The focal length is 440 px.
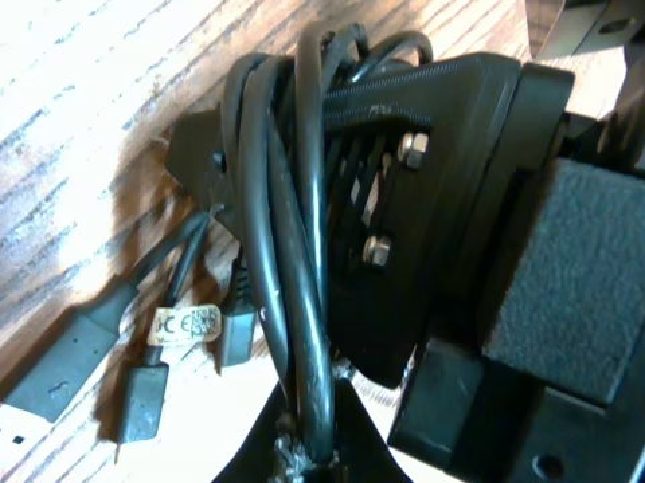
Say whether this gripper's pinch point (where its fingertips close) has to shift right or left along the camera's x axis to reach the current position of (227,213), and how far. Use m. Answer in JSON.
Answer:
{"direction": "left", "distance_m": 0.022}

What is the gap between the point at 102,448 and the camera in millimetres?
120

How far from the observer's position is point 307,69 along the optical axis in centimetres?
7.5

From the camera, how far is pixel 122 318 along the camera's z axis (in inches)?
4.66

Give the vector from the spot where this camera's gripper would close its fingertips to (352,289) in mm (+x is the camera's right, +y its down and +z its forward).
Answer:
(7, -24, -7)

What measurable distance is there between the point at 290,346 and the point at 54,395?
2.87 inches

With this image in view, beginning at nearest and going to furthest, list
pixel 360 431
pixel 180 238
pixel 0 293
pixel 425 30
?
pixel 360 431 → pixel 0 293 → pixel 180 238 → pixel 425 30

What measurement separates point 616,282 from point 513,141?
3.3cm

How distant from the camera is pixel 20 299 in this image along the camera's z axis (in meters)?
0.103

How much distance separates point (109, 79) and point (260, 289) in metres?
0.074

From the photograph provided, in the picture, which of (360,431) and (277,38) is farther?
(277,38)

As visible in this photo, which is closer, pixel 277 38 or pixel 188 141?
pixel 188 141

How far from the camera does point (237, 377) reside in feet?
0.473

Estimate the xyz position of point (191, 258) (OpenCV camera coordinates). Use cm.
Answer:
(-3.8, 0.5, 12.5)

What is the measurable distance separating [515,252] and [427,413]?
0.026 m

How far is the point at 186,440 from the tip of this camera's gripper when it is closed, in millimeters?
65

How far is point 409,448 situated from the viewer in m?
0.062

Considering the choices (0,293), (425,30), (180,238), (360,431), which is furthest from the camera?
(425,30)

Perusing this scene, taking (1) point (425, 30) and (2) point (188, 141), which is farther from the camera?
(1) point (425, 30)

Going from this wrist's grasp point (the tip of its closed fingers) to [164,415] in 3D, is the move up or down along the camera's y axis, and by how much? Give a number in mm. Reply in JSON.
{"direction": "down", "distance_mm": 18}

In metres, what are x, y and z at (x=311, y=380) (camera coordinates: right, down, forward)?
(-0.002, 0.022, 0.070)

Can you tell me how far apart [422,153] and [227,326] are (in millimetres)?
81

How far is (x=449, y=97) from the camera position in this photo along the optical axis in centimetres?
8.0

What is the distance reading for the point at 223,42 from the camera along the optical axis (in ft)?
0.412

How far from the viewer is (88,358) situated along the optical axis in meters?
0.111

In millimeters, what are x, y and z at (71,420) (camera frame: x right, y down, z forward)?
(-66, 47, 114)

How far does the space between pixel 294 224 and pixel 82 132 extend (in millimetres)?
68
